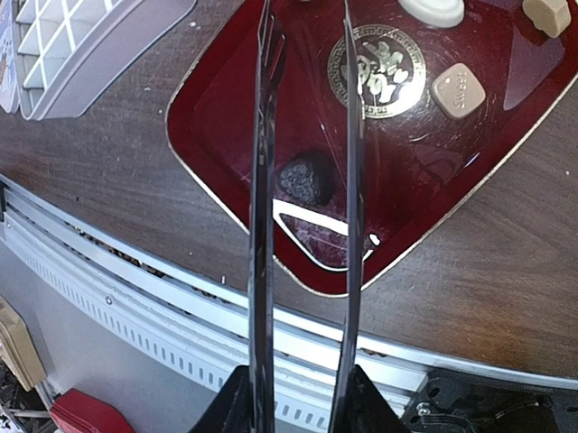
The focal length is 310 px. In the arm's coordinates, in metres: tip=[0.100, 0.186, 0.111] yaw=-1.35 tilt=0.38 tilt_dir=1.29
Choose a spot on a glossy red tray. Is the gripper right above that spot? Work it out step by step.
Glossy red tray: pixel (428, 158)
Where the gripper would land: (352, 264)
Error right in the image ≈ 0.043 m
Error up in the image ≈ 0.066 m
Image right, in the arm's axes = (cos(yaw), sin(yaw)) = (cos(-1.35), sin(-1.35)) = (0.219, -0.976)
Image up, in the arm's axes = (-sin(yaw), cos(yaw)) = (0.976, 0.219)
Move = error right × image right + error up × image up = 0.043 × (0.219, -0.976) + 0.066 × (0.976, 0.219) = (0.074, -0.028) m
Goal = tip + move = (0.100, 0.186) + (0.074, -0.028) = (0.174, 0.158) m
Distance to move = √(0.074² + (-0.028)²) = 0.079 m
Lined up (within 0.02 m)? 0.079 ≥ 0.02, so no
